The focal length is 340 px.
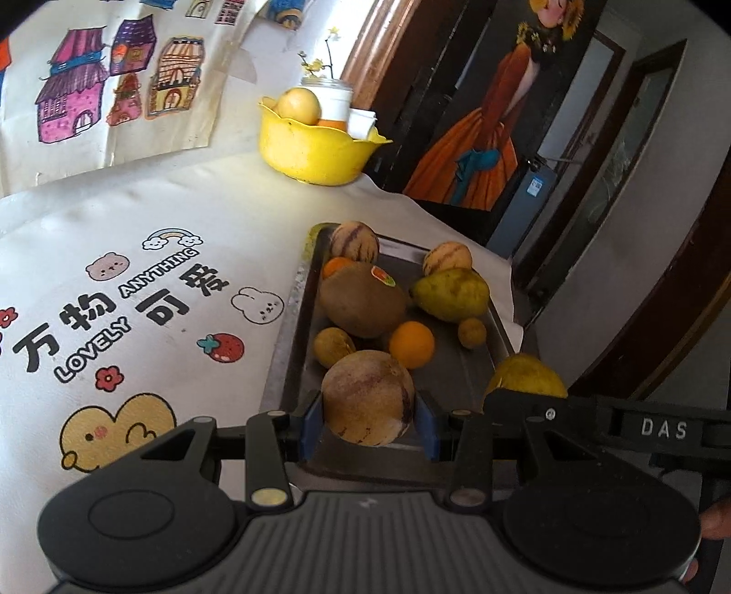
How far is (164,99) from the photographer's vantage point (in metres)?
0.27

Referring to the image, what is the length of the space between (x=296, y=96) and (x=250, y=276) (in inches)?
10.20

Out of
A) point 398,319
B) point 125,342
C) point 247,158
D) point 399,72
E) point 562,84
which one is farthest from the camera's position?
point 562,84

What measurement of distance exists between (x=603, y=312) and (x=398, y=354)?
117.4 cm

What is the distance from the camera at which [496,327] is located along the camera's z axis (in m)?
0.32

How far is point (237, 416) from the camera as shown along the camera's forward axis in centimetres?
17.3

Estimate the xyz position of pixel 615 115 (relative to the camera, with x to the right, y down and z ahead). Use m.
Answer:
(1.654, -1.351, 1.503)

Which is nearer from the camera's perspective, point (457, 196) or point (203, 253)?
point (203, 253)

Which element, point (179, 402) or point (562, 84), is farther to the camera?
point (562, 84)

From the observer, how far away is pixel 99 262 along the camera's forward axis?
0.21 metres

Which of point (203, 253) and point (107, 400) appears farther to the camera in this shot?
point (203, 253)

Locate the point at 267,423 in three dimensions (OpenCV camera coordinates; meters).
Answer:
(-0.030, 0.031, 0.094)

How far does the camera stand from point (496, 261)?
543 mm

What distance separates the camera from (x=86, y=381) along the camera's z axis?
14.0 cm

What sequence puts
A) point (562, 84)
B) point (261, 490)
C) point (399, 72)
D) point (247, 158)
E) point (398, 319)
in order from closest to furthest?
point (261, 490)
point (398, 319)
point (247, 158)
point (399, 72)
point (562, 84)

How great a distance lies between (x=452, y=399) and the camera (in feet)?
0.80

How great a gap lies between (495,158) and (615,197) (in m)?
0.72

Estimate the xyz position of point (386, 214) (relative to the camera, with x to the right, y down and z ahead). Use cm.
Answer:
(2.7, -15.5, 49.5)

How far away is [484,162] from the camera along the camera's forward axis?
1.02m

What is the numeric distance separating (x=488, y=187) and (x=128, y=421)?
1.29 m

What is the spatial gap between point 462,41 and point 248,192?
26.51 inches

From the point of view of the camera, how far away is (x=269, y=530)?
0.162 feet

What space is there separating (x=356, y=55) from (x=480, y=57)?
0.43m
